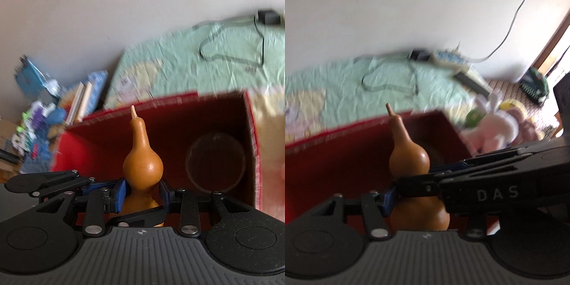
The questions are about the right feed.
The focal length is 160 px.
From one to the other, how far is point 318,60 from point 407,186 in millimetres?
537

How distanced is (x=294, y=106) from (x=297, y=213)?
0.877 feet

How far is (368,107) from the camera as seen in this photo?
37.9 cm

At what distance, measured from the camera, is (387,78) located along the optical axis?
461 millimetres

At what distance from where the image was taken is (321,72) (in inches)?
15.67

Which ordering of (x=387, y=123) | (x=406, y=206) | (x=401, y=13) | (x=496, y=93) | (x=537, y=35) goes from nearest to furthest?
(x=406, y=206)
(x=387, y=123)
(x=496, y=93)
(x=401, y=13)
(x=537, y=35)

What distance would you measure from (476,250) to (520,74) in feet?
4.896

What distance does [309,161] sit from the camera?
17.7cm

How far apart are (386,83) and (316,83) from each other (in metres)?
0.218

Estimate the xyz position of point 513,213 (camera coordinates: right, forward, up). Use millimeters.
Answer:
(43, 68, -35)

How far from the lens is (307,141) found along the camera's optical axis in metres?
0.158

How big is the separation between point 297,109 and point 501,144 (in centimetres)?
46.8

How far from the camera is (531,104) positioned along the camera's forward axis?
1013mm

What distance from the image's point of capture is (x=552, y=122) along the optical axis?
1.016 metres

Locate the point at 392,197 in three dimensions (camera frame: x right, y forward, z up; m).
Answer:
(-0.025, 0.112, -0.040)

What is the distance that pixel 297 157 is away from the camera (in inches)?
6.16

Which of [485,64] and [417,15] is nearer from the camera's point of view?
[417,15]

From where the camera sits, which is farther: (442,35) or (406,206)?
(442,35)

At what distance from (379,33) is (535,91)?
1.117 m

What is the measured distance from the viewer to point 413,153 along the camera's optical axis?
0.142 metres

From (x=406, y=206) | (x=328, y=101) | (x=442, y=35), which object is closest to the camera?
(x=406, y=206)

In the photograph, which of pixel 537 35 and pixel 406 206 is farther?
pixel 537 35

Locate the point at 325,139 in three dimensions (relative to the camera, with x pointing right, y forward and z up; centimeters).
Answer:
(-12.2, 16.8, 0.4)
